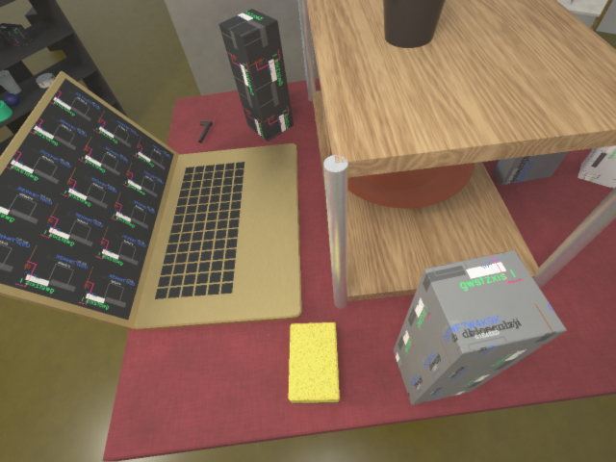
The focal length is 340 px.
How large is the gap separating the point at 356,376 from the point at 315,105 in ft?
1.718

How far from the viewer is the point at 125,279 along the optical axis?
47.5 cm

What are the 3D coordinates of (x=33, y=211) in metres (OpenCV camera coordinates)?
(-0.333, -0.024, 0.412)

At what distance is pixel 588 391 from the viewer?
1.239 ft

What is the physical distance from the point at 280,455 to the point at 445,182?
3.185ft

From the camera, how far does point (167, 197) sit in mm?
593

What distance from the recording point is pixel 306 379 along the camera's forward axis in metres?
0.386

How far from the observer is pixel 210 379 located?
422 millimetres

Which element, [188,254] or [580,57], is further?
[188,254]

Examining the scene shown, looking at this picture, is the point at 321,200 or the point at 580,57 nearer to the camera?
the point at 580,57

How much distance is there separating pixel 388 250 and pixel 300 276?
0.130 m

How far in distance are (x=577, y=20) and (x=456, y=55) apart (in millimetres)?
135

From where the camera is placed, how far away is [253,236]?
1.733ft

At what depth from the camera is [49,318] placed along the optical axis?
1.393m

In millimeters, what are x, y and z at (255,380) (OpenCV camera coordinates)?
(-64, 184, 417)

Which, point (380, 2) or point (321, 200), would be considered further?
point (321, 200)

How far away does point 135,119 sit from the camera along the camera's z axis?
84.39 inches
